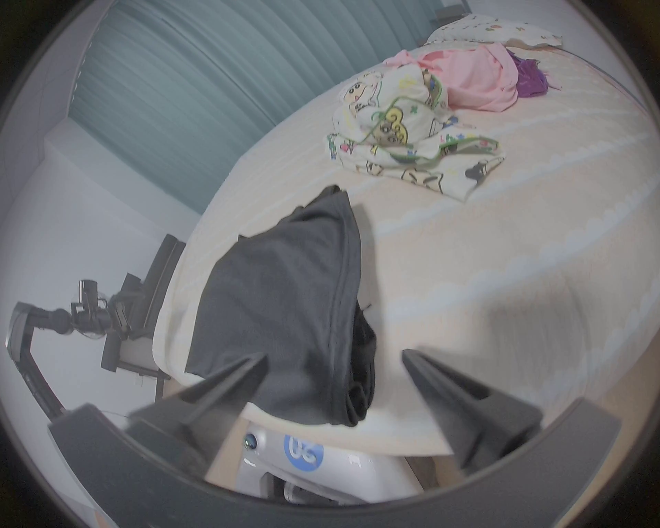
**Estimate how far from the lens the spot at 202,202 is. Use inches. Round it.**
It's about 76 in away.

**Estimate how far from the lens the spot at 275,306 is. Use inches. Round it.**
It's about 7 in away.

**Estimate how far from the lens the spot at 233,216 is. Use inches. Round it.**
It's about 18 in away.

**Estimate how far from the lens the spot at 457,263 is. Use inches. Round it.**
It's about 4 in away.

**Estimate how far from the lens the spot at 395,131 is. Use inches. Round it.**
It's about 5 in away.

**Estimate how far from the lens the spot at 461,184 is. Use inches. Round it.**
It's about 5 in away.

